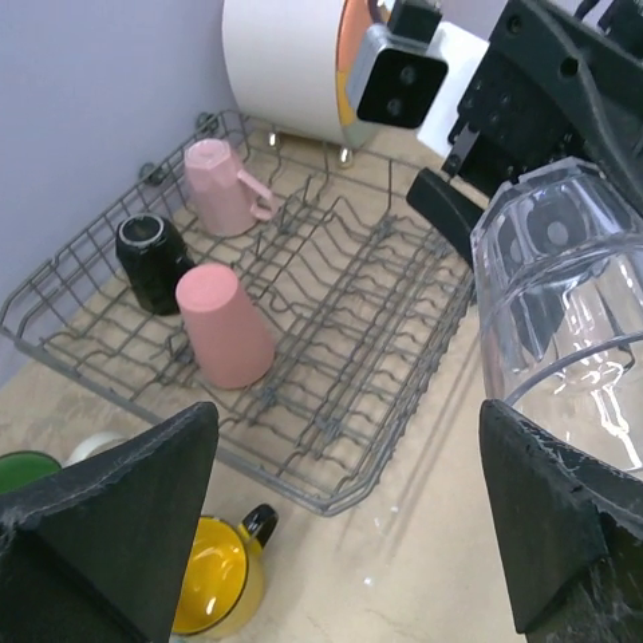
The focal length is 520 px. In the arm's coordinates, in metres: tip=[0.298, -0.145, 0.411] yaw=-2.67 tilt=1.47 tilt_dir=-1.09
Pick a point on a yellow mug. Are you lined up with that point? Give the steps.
Yellow mug: at (225, 582)
Going straight down, the gripper lands at: (377, 614)
Offset right in the image: about -0.126 m
Offset up in the image: about 0.017 m
Image right, in the arm's axes = (cos(yaw), sin(yaw)) = (cos(-2.67), sin(-2.67)) = (-0.891, -0.454)
Image up, in the arm's axes = (-sin(yaw), cos(yaw)) = (0.454, -0.891)
Move = offset right * image right + offset up * image up = -0.126 * (-0.891, -0.454) + 0.017 * (0.454, -0.891) = (0.120, 0.042) m
Goal = tip + move = (0.298, -0.145) + (0.120, 0.042) = (0.418, -0.103) m
Length of the move = sqrt(0.120^2 + 0.042^2) = 0.127 m
Lined up (within 0.02 m)? 0.127 >= 0.02, so no
